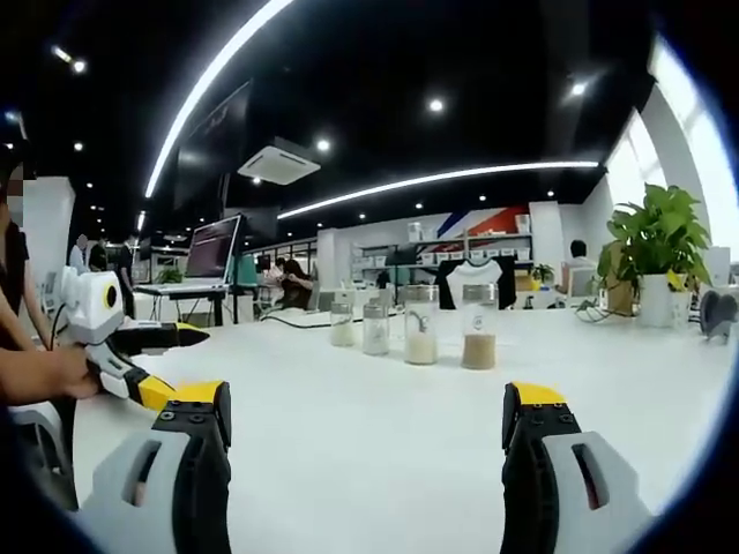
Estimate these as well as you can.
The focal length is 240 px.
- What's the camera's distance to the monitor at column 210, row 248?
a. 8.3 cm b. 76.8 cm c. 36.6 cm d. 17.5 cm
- b
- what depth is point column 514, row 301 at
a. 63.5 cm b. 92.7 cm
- b
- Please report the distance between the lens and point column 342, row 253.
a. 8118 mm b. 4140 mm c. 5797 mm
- c
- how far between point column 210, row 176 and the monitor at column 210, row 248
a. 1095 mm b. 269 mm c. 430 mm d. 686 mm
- b
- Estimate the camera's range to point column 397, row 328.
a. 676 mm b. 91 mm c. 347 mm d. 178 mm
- a
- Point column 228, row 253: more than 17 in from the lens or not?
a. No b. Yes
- b
